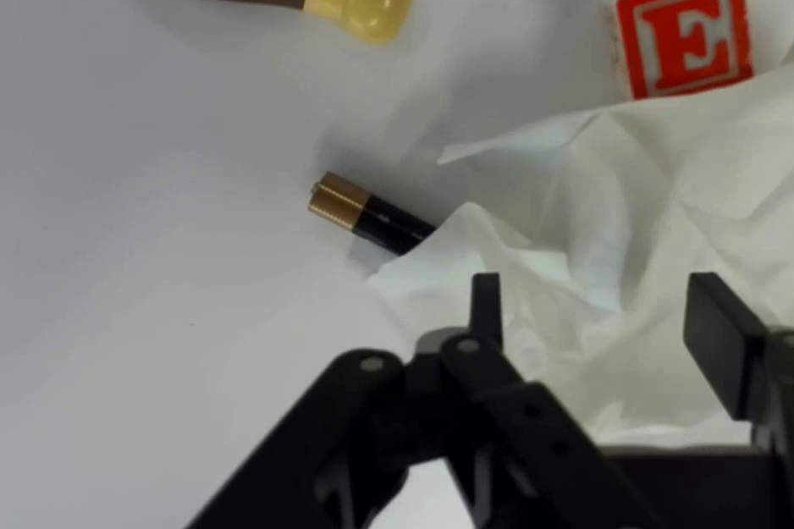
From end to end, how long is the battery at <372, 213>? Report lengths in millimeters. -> 37 mm
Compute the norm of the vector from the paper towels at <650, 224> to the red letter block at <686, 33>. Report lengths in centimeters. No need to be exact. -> 5 cm
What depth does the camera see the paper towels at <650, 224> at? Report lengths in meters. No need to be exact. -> 0.17 m
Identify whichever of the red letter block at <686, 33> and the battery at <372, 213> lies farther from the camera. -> The battery
